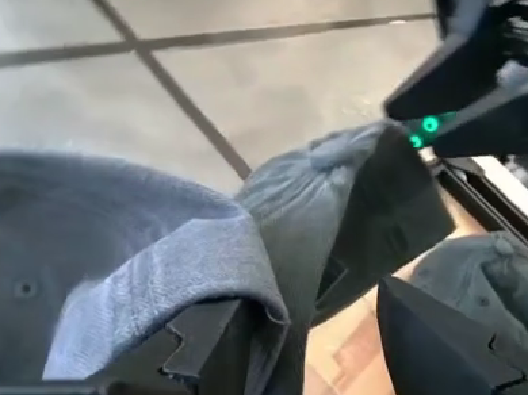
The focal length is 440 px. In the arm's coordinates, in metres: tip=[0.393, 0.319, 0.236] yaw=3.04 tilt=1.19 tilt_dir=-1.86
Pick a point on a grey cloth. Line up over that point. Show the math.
Grey cloth: at (486, 273)
Spot straight below the gripper: (307, 320)
Gap right in the image ≈ 0.234 m
Gap up in the image ≈ 0.174 m
Image right, in the arm's axes = (cos(yaw), sin(yaw)) = (cos(3.04), sin(3.04)) = (-0.995, 0.101)
Image up, in the arm's axes = (-sin(yaw), cos(yaw)) = (-0.101, -0.995)
Move = gap right × image right + gap up × image up = 0.234 × (-0.995, 0.101) + 0.174 × (-0.101, -0.995) = (-0.250, -0.149) m
Goal = tip + move = (0.393, 0.319) + (-0.250, -0.149) = (0.143, 0.170) m
Length of the move = √((-0.250)² + (-0.149)²) = 0.291 m
Already lined up (within 0.02 m)? 0.291 ≥ 0.02, so no
